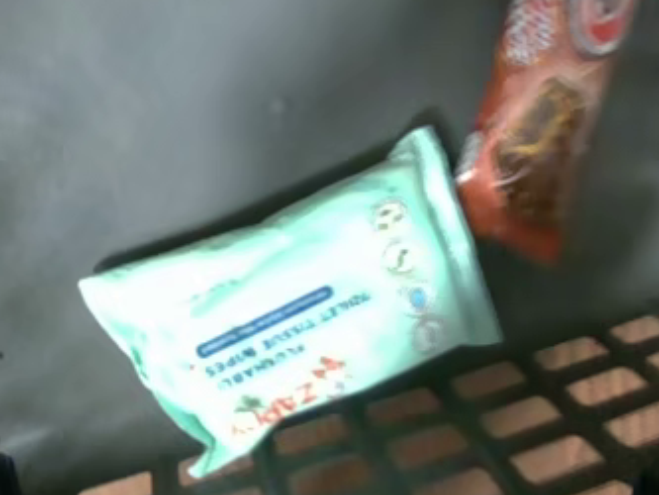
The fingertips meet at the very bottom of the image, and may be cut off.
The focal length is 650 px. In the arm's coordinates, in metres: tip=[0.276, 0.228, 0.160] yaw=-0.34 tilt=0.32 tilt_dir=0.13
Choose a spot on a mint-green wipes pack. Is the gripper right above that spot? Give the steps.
Mint-green wipes pack: at (283, 313)
Where the gripper would land: (210, 256)
Gap right in the image: about 0.022 m
Gap up in the image: about -0.019 m
Image right, in the arm's axes = (cos(yaw), sin(yaw)) = (cos(-0.34), sin(-0.34)) = (0.943, -0.333)
Image up, in the arm's axes = (-sin(yaw), cos(yaw)) = (0.333, 0.943)
Move = gap right * image right + gap up * image up = 0.022 * (0.943, -0.333) + (-0.019) * (0.333, 0.943) = (0.014, -0.025) m
Goal = tip + move = (0.276, 0.228) + (0.014, -0.025) = (0.290, 0.203) m
Distance to move = sqrt(0.014^2 + (-0.025)^2) = 0.029 m
Lined up (within 0.02 m)? 0.029 >= 0.02, so no
